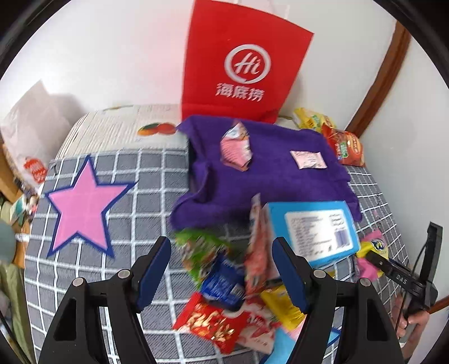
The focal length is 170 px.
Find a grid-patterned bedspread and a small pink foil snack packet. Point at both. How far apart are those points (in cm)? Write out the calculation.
Grid-patterned bedspread: pixel (137, 219), depth ≈ 21.3 cm
Small pink foil snack packet: pixel (234, 144), depth ≈ 26.7 cm
Offset across the image ≈ 17.6 cm
Depth offset = 26.7 - 21.3 = 5.4 cm
Total distance = sqrt(offset across the image^2 + depth offset^2) = sqrt(17.6^2 + 5.4^2) = 18.4 cm
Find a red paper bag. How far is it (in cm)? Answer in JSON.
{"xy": [245, 55], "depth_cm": 22.7}
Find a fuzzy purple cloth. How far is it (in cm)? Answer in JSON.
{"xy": [222, 198], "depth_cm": 25.3}
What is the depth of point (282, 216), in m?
0.192
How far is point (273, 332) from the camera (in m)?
0.150
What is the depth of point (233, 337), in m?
0.134
